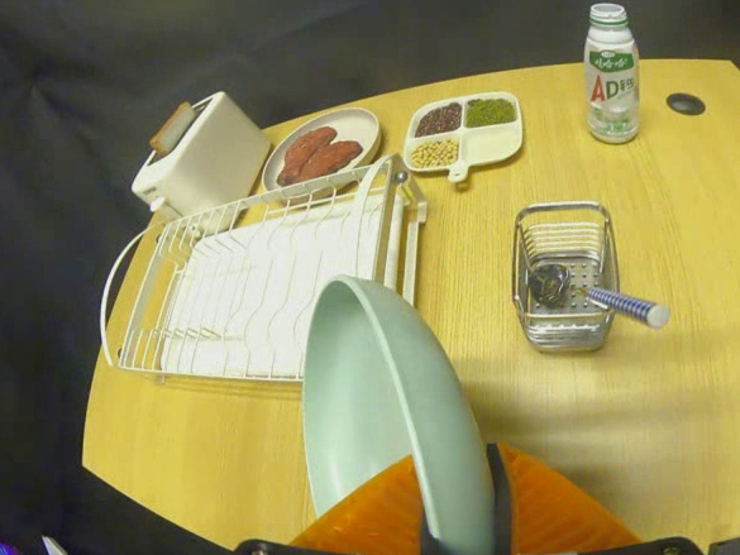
Work out whether the surface at [319, 446] or the surface at [249, 293] is the more distant one. -> The surface at [249, 293]
Which is the more distant of the surface at [562, 529] and the surface at [461, 66]? -> The surface at [461, 66]
In terms of distance to the camera, which is greater: the surface at [218, 177] or the surface at [650, 384]? -> The surface at [218, 177]
Range to the surface at [655, 455]? -> 0.234 m
Say how far the surface at [218, 177] is from the surface at [655, 455]. -> 0.643 m
